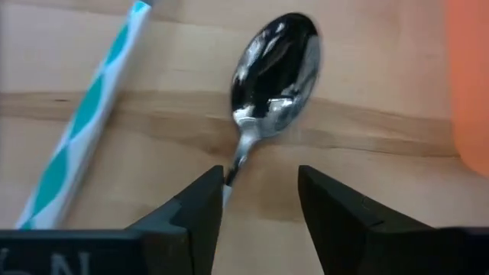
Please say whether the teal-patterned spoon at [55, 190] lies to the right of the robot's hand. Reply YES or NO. NO
